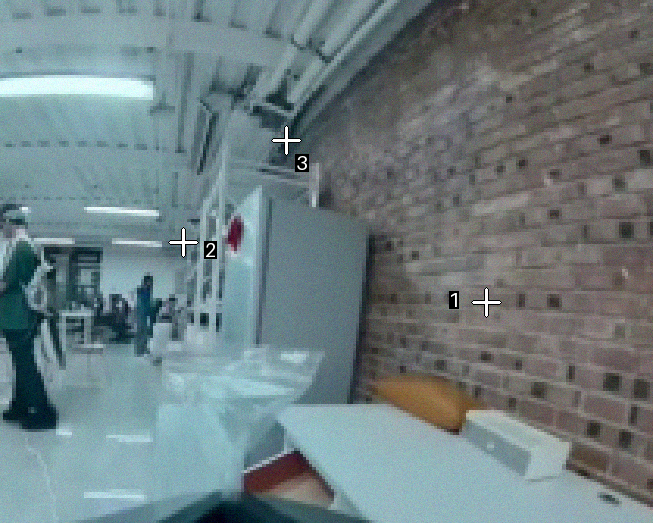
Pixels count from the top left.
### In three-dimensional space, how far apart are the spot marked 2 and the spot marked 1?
4.28 meters

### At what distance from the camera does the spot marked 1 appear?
0.94 meters

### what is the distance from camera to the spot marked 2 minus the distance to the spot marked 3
1.48 meters

